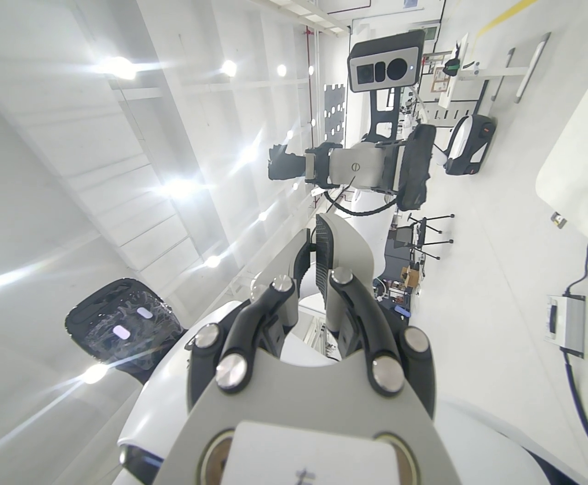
**Question:** Say whether pixel <179, 446> sits closer to the lens than the ceiling lights at <118, 67> does. Yes or no?
**Answer:** yes

**Question:** need distance pixel <151, 266> to the ceiling lights at <118, 67>
[feet] Digits only.
**Answer:** 9

**Question:** What distance is pixel <144, 246> from the camera at? [feet] Digits only.
**Answer:** 11

